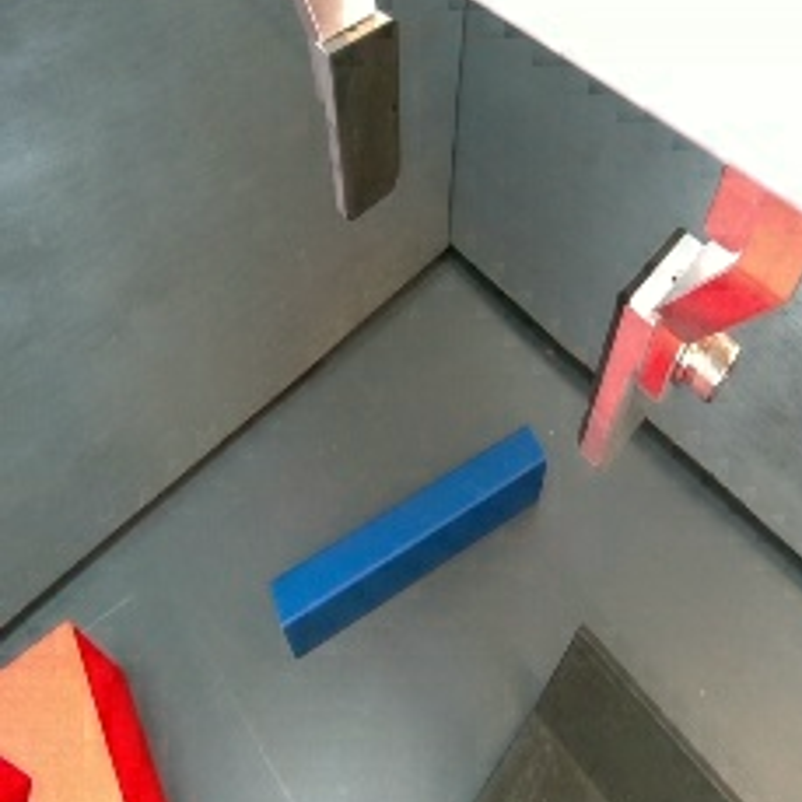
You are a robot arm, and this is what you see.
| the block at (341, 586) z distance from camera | 0.263 metres |
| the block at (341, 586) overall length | 0.146 metres |
